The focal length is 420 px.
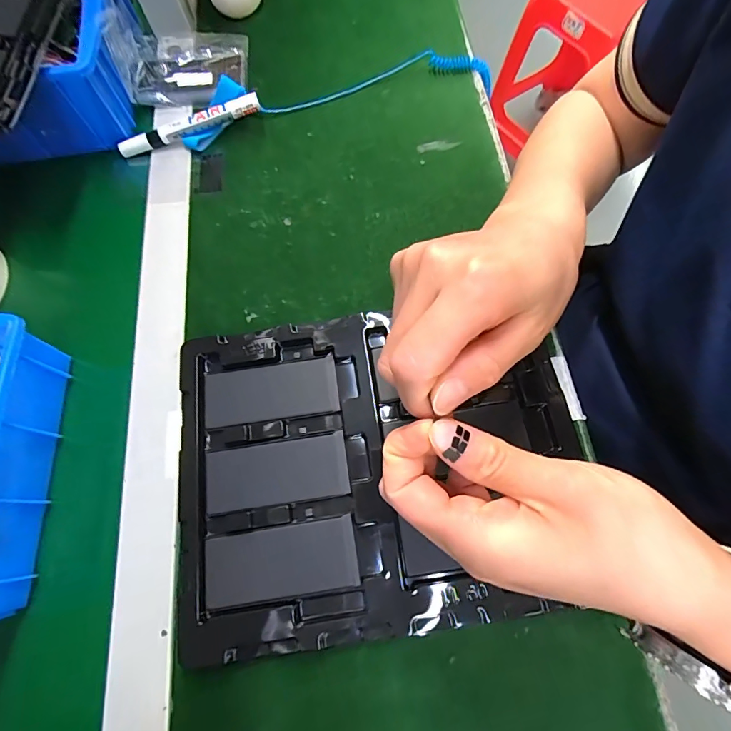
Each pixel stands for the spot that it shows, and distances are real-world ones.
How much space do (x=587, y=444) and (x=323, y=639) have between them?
0.220m

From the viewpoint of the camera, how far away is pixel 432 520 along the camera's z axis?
16.1cm

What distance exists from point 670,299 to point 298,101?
381 millimetres

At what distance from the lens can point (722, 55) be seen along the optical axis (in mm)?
208

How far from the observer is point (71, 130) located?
38.6cm

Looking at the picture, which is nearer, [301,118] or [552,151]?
[552,151]

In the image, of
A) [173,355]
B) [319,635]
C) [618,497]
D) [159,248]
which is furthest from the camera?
[159,248]

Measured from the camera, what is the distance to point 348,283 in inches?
13.86

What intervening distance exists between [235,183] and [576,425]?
14.19 inches

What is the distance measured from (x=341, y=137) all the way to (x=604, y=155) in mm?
238

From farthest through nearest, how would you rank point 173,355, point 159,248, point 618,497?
point 159,248 → point 173,355 → point 618,497

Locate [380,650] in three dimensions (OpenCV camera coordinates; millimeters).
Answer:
(9, 180, 267)

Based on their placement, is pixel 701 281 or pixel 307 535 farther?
pixel 307 535

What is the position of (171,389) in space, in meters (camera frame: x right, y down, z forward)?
(-0.151, 0.018, 0.327)

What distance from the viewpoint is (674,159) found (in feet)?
0.782

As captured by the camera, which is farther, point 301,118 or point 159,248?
point 301,118

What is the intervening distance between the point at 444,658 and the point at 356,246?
12.23 inches

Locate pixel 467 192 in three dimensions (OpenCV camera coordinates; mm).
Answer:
(93, -159, 377)

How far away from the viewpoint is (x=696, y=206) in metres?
0.221

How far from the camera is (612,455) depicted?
1.075 feet

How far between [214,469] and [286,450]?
5.2cm

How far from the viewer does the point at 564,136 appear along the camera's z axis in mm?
298

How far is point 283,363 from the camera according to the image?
32.3cm
